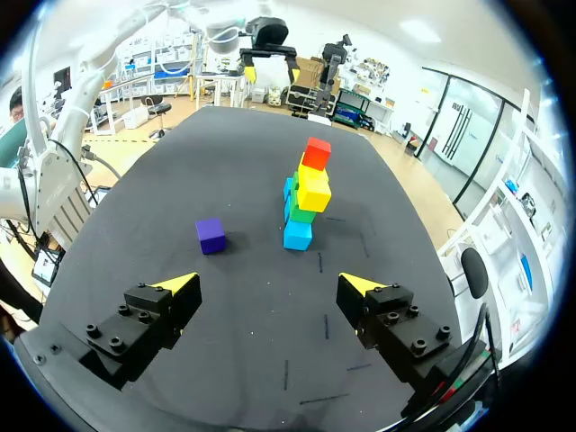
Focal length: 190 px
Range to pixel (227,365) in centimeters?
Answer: 13.4 cm
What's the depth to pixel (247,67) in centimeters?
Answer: 31.5 cm
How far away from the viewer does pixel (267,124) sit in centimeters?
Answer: 56.7 cm
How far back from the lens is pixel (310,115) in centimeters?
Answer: 238.7 cm
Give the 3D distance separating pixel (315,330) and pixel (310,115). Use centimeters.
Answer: 267.7 cm
